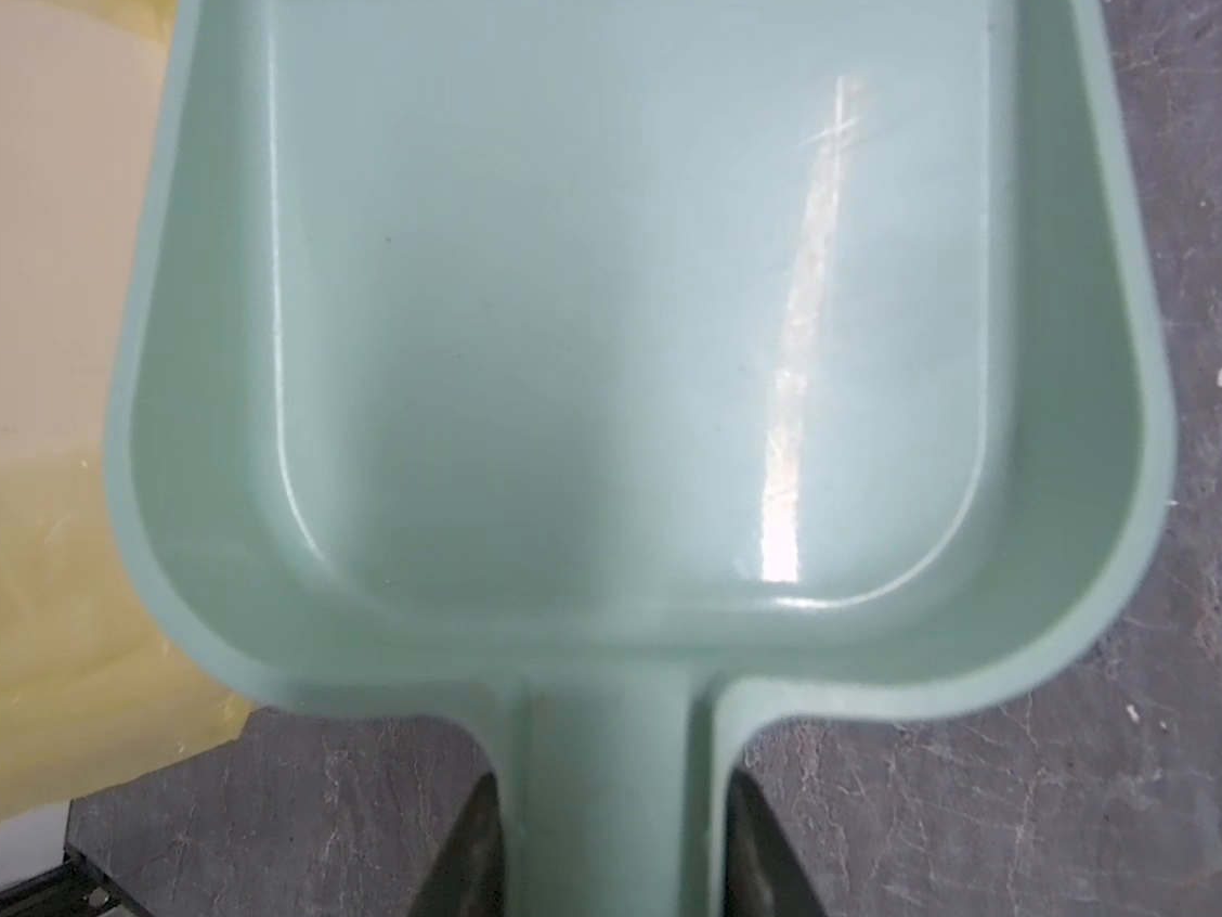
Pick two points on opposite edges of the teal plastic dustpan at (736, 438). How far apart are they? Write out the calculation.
Actual span ~ 13.5 cm
Edges: (106, 465), (1173, 420)
Span in pixels = sqrt((1173 - 106)**2 + (465 - 420)**2) = 1068 px
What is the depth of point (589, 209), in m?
0.124
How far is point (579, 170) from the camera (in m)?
0.125
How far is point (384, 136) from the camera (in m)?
0.127
